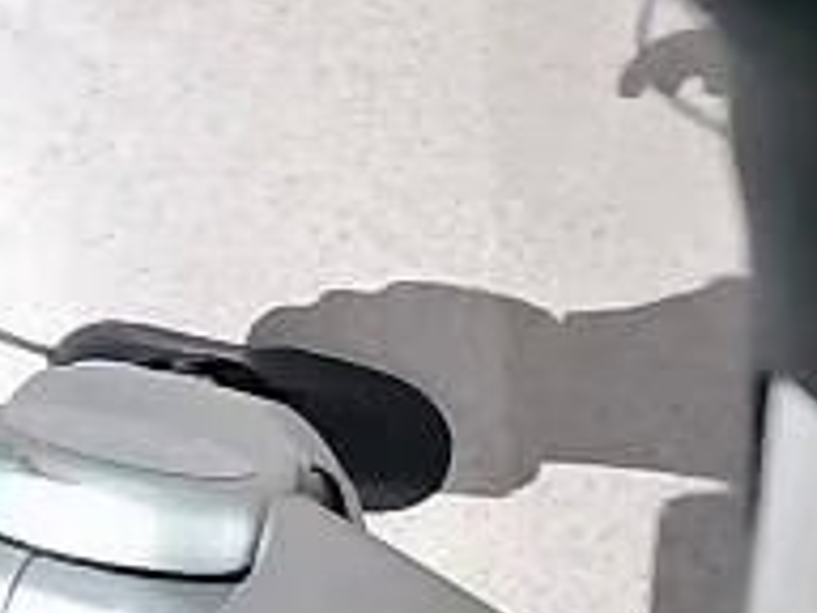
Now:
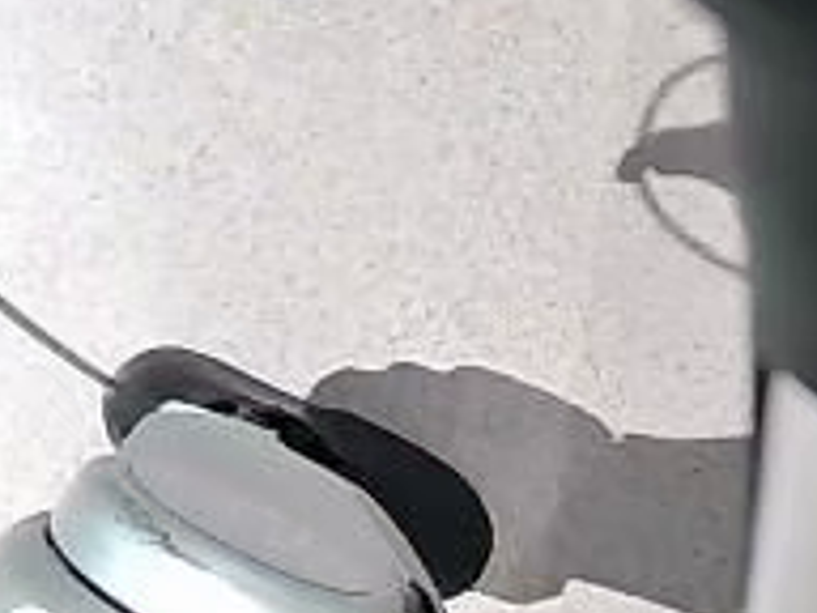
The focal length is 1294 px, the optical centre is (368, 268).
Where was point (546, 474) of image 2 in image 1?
[489, 364]
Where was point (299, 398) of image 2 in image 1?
[239, 343]
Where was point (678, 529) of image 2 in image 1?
[631, 389]
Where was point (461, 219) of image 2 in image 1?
[351, 136]
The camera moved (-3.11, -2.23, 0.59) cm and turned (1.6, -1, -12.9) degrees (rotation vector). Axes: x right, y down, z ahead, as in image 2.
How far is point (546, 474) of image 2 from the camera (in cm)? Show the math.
Match in image 1: (489, 364)
Lens distortion: small
With the camera's turn undone = (489, 364) rotated by (-1.6, 1, 12.9) degrees = (483, 428)
Shift in x = 483 - 546 = -63 px
Pixels from centre = 483 - 368 = 115 px
Depth = (focal length · move right - pixels from centre · move ahead) / shift = (1294 · (-3.11) - 115 · 0.59) / (-63) = (-4024.34 - 67.85) / (-63) = -4092.19 / (-63) = 65.0 cm
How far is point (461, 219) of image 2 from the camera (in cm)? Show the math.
Match in image 1: (351, 136)
Lens distortion: small
With the camera's turn undone = (351, 136) rotated by (-1.6, 1, 12.9) degrees = (399, 174)
Shift in x = 399 - 461 = -62 px
Pixels from centre = 399 - 368 = 31 px
Depth = (focal length · move right - pixels from centre · move ahead) / shift = (1294 · (-3.11) - 31 · 0.59) / (-62) = (-4024.34 - 18.29) / (-62) = -4042.63 / (-62) = 65.2 cm
